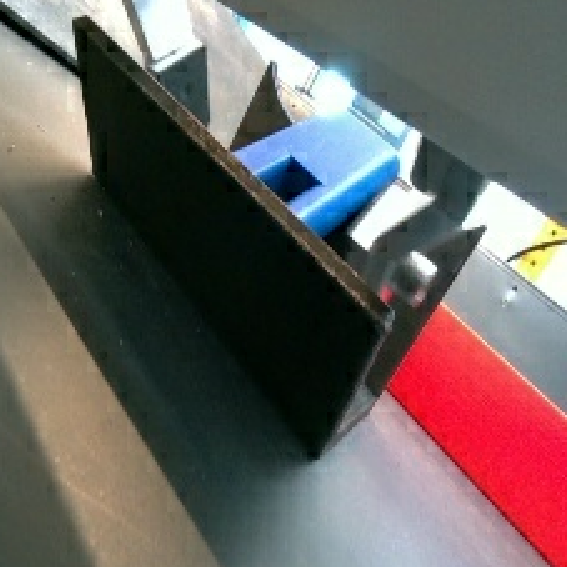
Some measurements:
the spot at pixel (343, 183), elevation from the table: 5.3 cm
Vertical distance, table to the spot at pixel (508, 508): 0.0 cm
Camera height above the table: 4.1 cm
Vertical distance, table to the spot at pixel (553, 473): 2.8 cm
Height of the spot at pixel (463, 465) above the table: 0.0 cm
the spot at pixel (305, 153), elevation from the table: 5.3 cm
